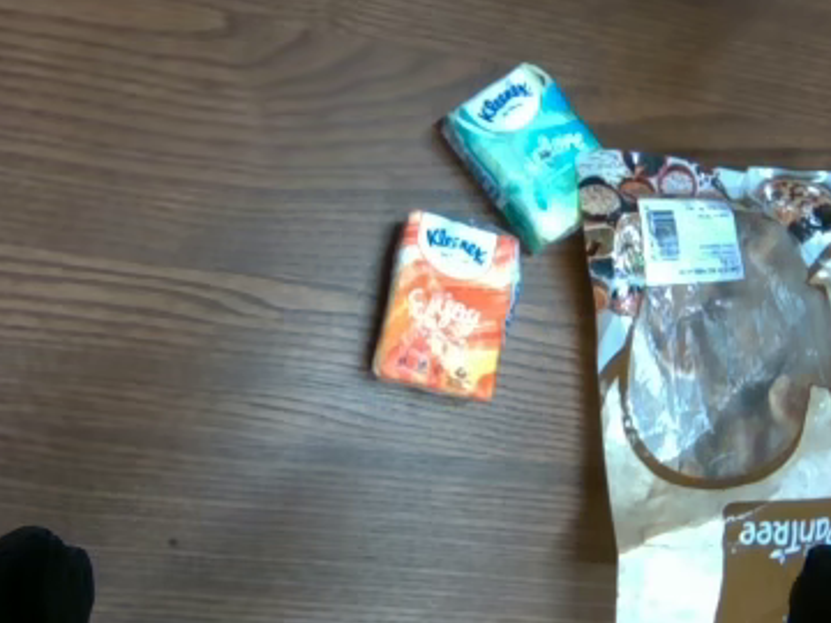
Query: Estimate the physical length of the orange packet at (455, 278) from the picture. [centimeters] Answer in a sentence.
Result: Lengthwise, the orange packet at (455, 278) comes in at around 7 cm.
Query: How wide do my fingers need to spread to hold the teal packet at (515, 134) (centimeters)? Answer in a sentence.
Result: The teal packet at (515, 134) is roughly 6 cm across.
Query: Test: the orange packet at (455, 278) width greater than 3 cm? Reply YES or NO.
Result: YES
